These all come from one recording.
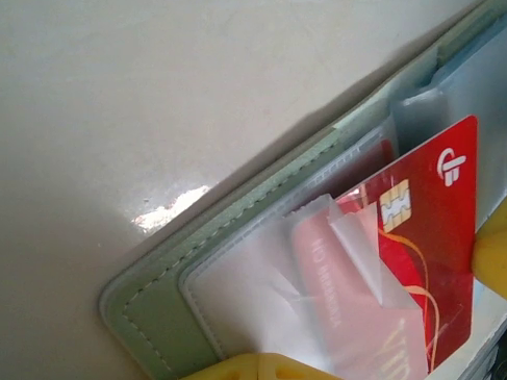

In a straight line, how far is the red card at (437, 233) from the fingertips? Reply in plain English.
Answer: My estimate: 57 millimetres.
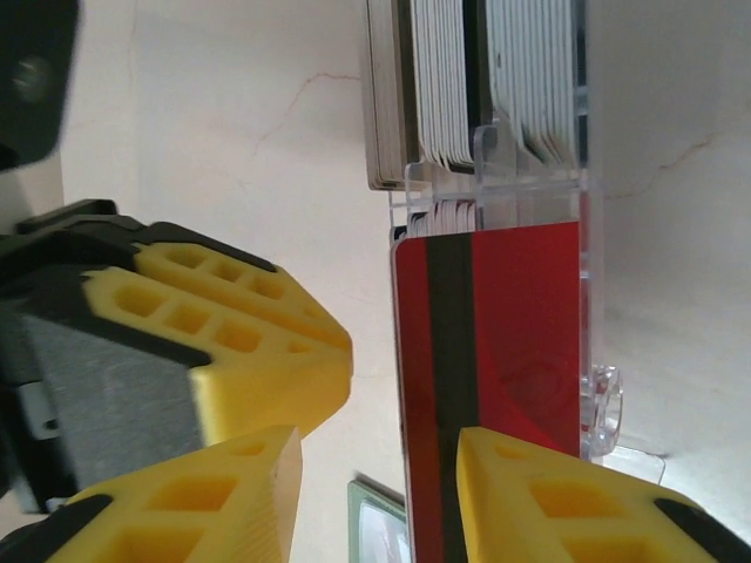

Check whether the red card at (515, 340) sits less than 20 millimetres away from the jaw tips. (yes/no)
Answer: no
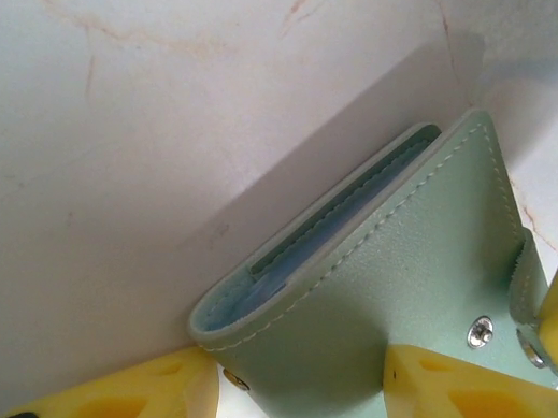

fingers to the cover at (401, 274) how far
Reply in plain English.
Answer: It measures 30 millimetres.
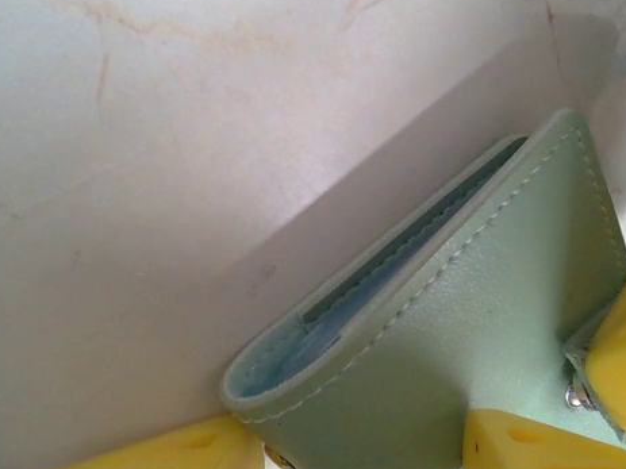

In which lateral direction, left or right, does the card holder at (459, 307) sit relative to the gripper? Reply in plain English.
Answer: For the card holder at (459, 307), it's right.
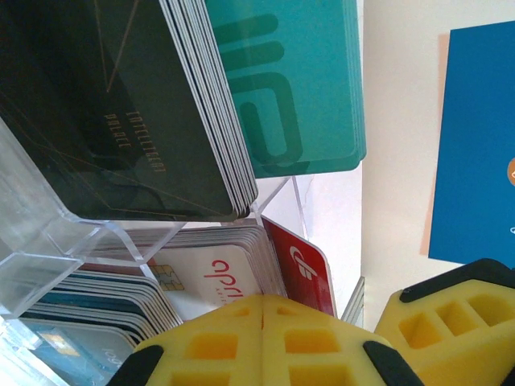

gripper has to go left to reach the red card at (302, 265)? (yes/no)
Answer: no
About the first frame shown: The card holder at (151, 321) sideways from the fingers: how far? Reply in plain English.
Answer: That's 19 millimetres to the left.
